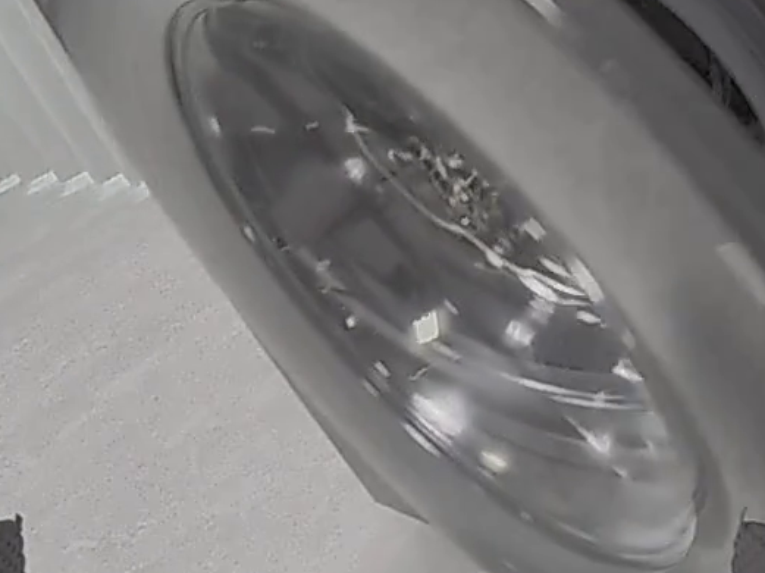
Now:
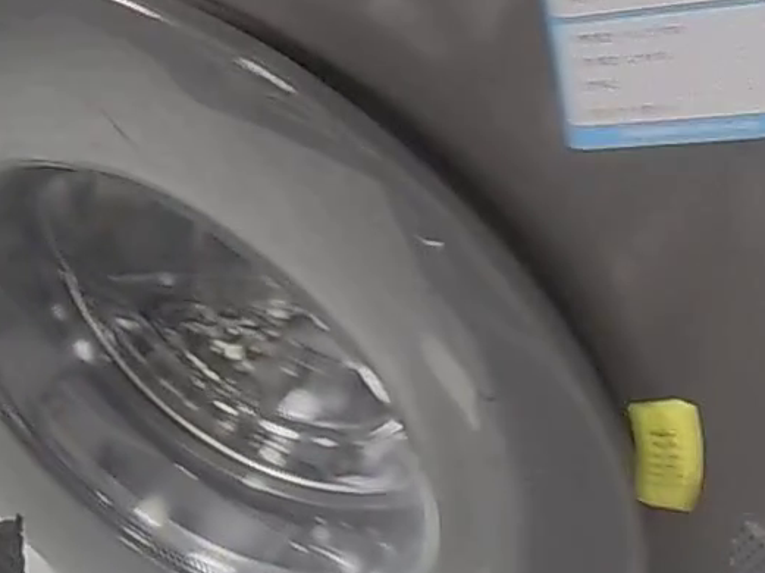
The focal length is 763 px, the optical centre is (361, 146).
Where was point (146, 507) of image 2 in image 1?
[424, 319]
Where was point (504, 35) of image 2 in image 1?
out of view
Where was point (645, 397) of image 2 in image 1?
out of view
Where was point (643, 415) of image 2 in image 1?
out of view
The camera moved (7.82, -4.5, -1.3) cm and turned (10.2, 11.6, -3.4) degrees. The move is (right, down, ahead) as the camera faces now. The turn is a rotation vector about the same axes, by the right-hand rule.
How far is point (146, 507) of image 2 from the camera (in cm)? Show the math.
In image 1: (424, 319)
Lens distortion: too large to triangulate
Depth by eye ≈ 46.5 cm
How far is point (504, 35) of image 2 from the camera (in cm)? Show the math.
In image 1: out of view, so can't triangulate
Depth by eye ≈ 19.9 cm
